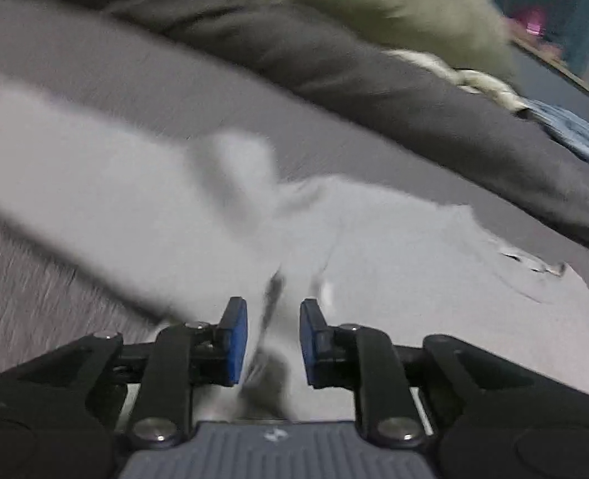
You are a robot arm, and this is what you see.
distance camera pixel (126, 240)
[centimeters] Looks like 23.8 centimeters.
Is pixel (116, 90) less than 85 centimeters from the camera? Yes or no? Yes
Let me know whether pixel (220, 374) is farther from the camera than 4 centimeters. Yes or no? Yes
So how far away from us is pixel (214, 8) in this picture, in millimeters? 599 millimeters or so.
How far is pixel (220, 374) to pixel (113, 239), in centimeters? It's about 16.1 centimeters.
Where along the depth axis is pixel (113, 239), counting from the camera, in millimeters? Around 235 millimeters.
